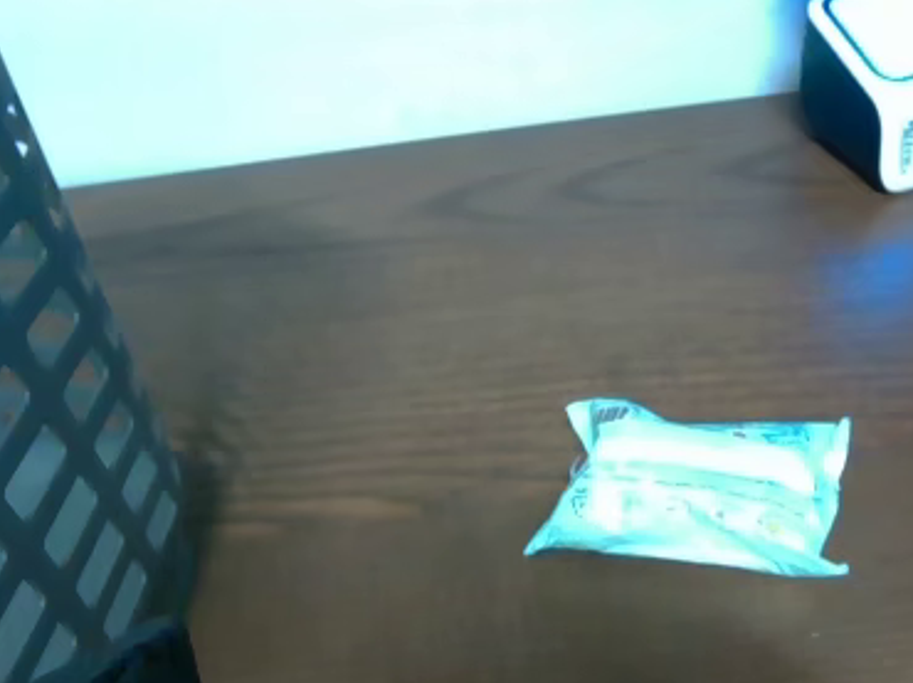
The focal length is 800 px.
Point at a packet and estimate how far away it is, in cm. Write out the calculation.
Pixel: (706, 494)
Opposite edges: (572, 476), (838, 499)
Span in pixels = √((838 - 572)² + (499 - 476)²) = 267 px
Physical span ≈ 10.9 cm
Distance = focal length · physical span / span in pixels = 800 · 10.9 / 267 = 32.7 cm
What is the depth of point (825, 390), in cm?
38.1
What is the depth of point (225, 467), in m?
0.376
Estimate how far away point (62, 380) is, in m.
0.231
